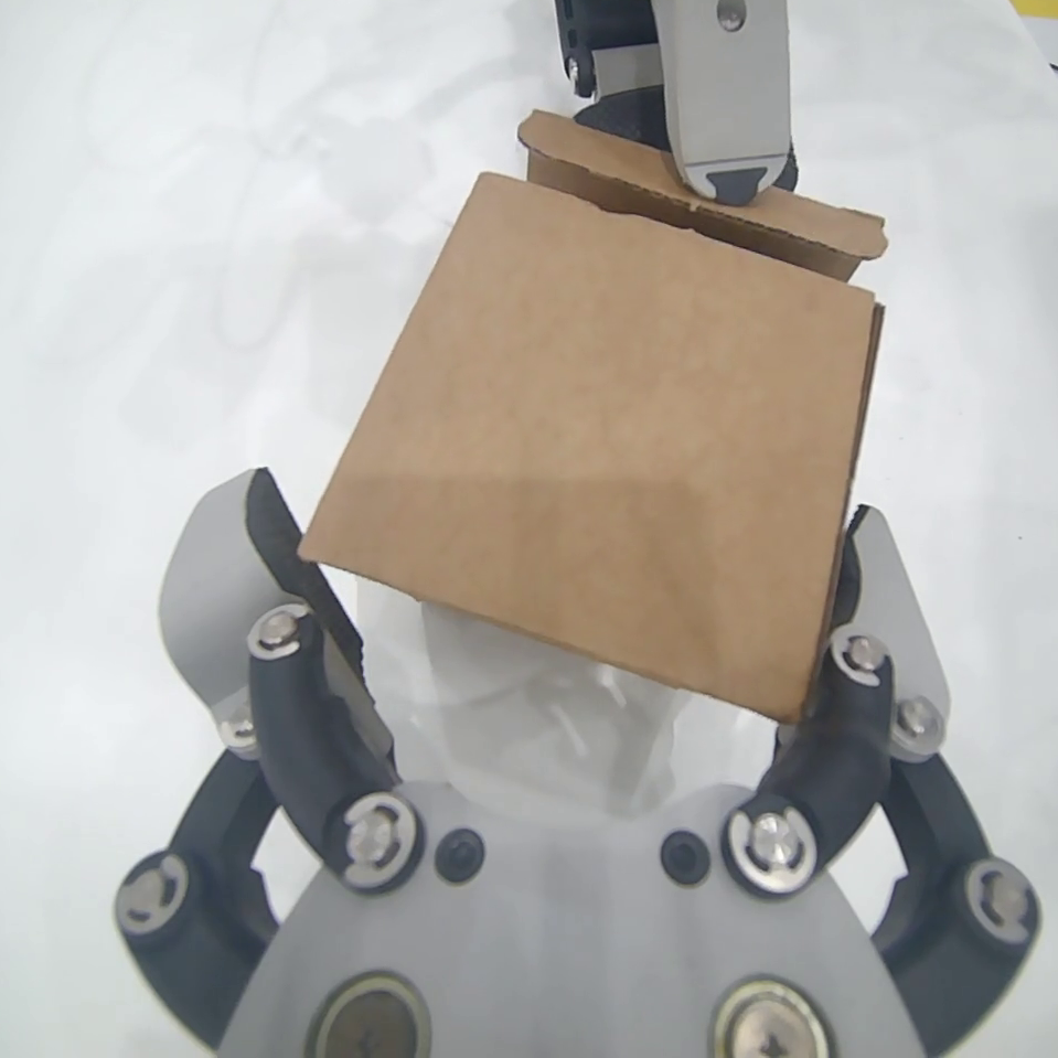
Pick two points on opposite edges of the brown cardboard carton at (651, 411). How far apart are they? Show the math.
Real size: about 8.1 cm
Edge pixels: (404, 332), (850, 476)
Size in the image = sqrt((850 - 404)^2 + (476 - 332)^2) = 469 px
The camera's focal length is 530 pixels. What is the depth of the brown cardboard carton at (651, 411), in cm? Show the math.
Distance = focal length * real size / size in the image = 530 * 8.1 / 469 = 9.2 cm
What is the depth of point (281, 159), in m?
0.201
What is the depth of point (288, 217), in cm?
19.3
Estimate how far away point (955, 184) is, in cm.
21.8
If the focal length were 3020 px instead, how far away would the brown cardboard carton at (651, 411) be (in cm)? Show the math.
Distance = focal length * real size / size in the image = 3020 * 8.1 / 469 = 52.2 cm
